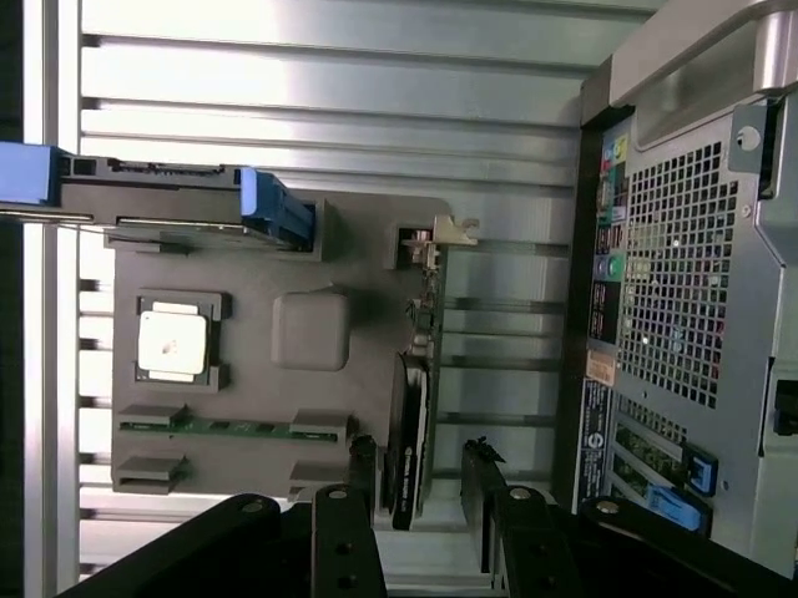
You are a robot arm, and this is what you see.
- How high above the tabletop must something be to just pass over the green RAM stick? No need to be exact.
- It reaches 32 millimetres.
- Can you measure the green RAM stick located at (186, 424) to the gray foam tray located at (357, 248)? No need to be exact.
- My estimate is 158 millimetres.
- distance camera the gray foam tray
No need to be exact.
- Looks like 324 millimetres.
